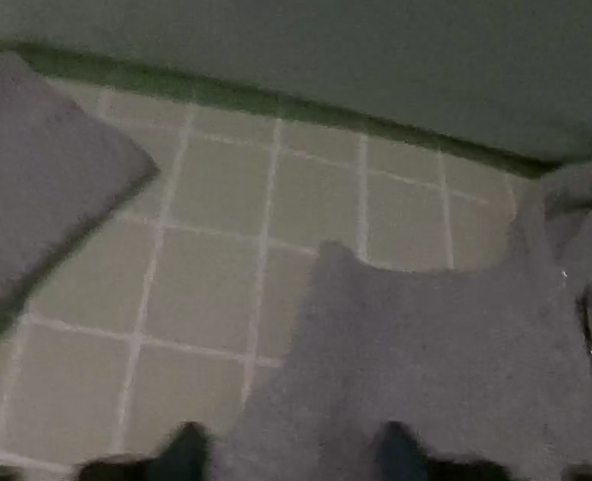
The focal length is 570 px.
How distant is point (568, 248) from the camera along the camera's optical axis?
0.25 metres

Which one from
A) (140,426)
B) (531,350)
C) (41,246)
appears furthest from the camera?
(531,350)

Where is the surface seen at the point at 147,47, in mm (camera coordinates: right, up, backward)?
(-61, 81, -222)

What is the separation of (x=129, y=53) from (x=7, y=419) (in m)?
0.15

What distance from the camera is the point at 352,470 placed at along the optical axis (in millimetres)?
161

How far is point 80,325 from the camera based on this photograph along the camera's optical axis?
6.86 inches

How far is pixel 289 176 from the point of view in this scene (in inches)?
9.01

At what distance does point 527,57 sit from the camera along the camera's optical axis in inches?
8.04

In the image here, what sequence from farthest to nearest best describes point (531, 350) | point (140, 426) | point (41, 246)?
point (531, 350)
point (41, 246)
point (140, 426)

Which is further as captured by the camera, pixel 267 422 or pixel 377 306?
pixel 377 306

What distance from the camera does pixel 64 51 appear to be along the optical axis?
22.7 centimetres

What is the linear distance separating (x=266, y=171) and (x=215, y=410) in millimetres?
100

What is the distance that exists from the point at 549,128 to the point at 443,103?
0.06 m

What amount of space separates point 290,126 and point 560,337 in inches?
5.76

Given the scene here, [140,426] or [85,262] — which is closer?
[140,426]

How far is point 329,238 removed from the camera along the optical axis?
21.7cm

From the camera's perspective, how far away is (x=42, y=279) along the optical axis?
179 millimetres

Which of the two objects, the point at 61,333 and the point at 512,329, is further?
the point at 512,329

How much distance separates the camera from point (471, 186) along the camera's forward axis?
0.832 ft

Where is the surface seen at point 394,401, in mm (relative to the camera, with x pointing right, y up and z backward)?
(33, -54, -185)

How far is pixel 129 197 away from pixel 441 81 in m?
0.13

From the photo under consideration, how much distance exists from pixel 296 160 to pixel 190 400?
0.11m

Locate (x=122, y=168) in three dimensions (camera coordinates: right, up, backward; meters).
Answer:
(-0.066, 0.029, -0.212)
